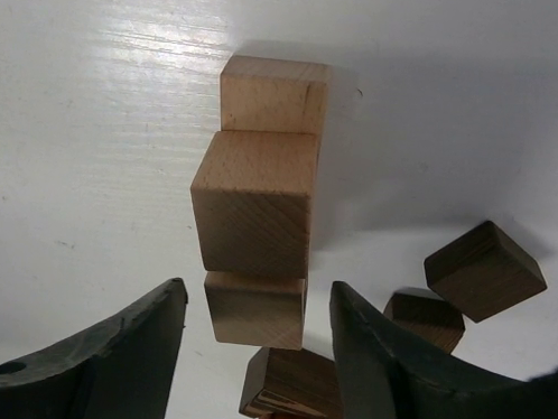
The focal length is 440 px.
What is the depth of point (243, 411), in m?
0.212
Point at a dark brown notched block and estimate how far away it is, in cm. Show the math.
Location: (481, 272)
Edges: (444, 299), (523, 250)
Size in the image = sqrt((523 - 444)^2 + (299 - 250)^2) = 93 px
Real size: about 3.2 cm
Depth = focal length * real size / size in the image = 440 * 3.2 / 93 = 15.1 cm
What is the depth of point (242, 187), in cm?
10.8
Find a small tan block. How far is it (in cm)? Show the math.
Location: (269, 95)
Edges: (221, 92), (326, 98)
Size in the image = sqrt((326 - 221)^2 + (98 - 92)^2) = 105 px
Real size: about 2.9 cm
Depth = focal length * real size / size in the image = 440 * 2.9 / 105 = 12.2 cm
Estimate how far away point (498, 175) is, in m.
0.144
